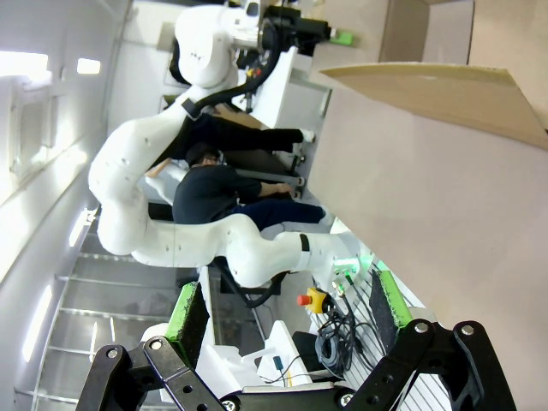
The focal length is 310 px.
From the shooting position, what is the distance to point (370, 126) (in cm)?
69.0

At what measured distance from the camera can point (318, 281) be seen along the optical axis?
93.8cm

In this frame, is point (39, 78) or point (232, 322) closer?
point (39, 78)

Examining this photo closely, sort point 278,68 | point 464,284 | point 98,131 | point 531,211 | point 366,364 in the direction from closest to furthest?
point 531,211 < point 464,284 < point 366,364 < point 278,68 < point 98,131

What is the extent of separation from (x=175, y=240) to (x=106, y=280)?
3.714 meters

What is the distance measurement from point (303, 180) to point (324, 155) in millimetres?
2115

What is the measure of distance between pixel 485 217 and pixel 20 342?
11.636 feet

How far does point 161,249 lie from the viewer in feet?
2.310

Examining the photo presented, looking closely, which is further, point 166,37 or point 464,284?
point 166,37

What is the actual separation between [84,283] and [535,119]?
14.678 ft

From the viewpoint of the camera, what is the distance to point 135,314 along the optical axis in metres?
3.469

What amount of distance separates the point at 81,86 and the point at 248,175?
2901 mm

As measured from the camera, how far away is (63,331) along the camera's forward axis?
2.918 meters

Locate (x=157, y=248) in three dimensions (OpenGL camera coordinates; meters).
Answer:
(-0.278, -0.085, -0.696)

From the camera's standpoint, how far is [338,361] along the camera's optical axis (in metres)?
0.888

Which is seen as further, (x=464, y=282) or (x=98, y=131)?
(x=98, y=131)

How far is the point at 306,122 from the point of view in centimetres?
312.3

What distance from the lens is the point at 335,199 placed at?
0.812 m

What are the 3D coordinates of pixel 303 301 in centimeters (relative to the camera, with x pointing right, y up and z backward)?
(9.7, -30.7, -104.3)

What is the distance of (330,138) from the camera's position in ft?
2.813

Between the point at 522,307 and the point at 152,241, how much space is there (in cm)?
72.6

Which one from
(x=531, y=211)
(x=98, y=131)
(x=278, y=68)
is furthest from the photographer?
(x=98, y=131)

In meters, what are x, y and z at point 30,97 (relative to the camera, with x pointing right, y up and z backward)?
(-2.162, 1.020, -2.017)
